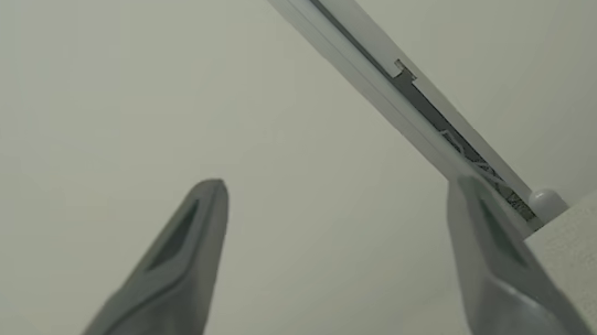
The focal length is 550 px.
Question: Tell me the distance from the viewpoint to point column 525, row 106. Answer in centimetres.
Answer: around 54.2 cm

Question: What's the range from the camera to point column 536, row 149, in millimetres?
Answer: around 568 mm

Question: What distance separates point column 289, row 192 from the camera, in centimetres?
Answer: around 63.1 cm

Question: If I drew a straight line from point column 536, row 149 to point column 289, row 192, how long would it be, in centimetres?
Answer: around 27.4 cm

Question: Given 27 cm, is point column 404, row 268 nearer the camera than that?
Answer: no

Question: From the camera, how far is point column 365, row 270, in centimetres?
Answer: around 66.9 cm

